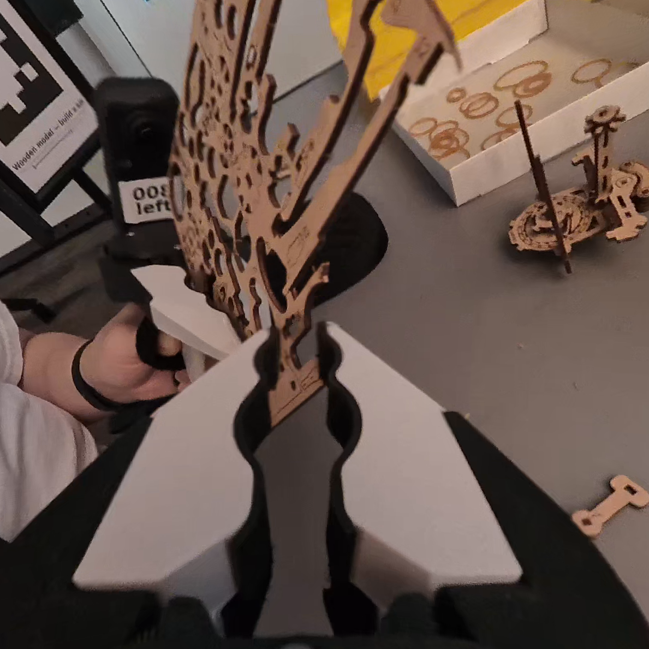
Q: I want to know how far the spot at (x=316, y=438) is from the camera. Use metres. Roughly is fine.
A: 0.28 metres.
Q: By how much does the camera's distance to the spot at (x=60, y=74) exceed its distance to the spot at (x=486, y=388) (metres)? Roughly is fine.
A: 0.52 metres.
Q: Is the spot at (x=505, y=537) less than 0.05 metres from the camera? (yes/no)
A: No.
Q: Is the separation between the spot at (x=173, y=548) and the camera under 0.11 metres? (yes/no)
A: Yes.
